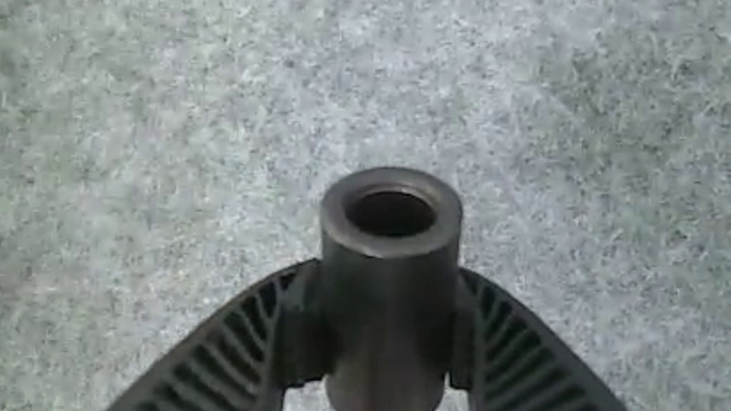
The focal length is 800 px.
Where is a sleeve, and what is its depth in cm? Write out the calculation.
Pixel: (390, 317)
Endpoints: (319, 298), (457, 301)
Apparent size = sqrt((457 - 319)**2 + (301 - 298)**2) = 138 px
Actual size ~ 2.0 cm
Depth = focal length * actual size / apparent size = 800 * 2.0 / 138 = 11.6 cm
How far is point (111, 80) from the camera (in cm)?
23.9
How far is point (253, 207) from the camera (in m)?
0.22
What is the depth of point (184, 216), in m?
0.23
